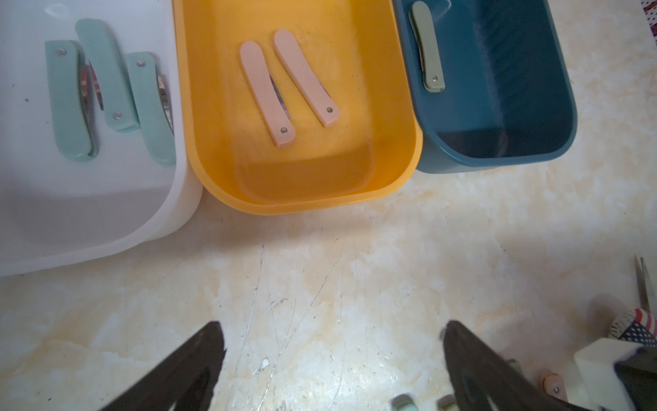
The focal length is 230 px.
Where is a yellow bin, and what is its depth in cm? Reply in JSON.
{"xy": [347, 163], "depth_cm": 22.5}
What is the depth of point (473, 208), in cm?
24.7
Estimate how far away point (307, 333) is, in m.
0.199
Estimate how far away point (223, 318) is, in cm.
18.9
